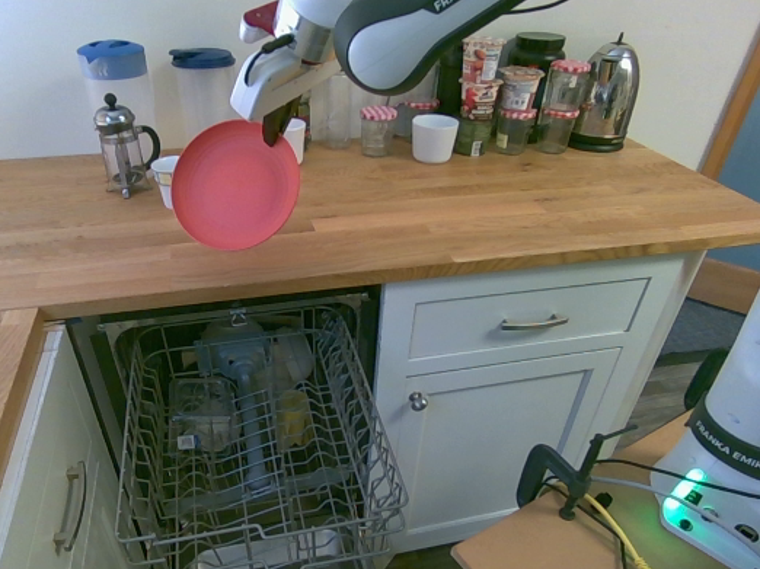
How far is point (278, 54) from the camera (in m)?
0.664
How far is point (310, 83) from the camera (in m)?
0.761
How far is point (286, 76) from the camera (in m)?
0.695
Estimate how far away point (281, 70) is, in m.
0.668
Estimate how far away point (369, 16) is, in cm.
53.8
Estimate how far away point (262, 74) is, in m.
0.660
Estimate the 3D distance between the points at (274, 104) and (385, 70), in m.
0.203
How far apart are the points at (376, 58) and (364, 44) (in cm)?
1.7
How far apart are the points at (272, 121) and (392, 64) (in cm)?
27.8
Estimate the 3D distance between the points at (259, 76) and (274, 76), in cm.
1.7
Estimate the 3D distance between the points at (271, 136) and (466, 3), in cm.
37.0
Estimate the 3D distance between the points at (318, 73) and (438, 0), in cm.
27.0
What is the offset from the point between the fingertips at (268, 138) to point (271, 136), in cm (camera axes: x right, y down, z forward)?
0.6, 0.4, -2.2
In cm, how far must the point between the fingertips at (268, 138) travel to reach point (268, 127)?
3.1
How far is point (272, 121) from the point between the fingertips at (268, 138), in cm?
4.8
